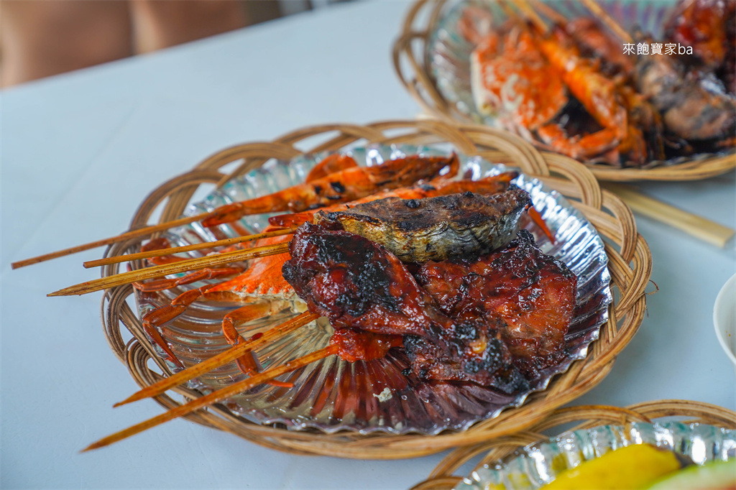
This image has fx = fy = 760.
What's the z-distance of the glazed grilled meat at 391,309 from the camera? 33.3cm.
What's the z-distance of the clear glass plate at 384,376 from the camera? 35.5cm.
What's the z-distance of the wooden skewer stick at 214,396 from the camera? 31.4cm.
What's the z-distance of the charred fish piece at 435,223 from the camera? 35.4cm.
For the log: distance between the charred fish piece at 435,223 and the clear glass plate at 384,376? 7.5cm.
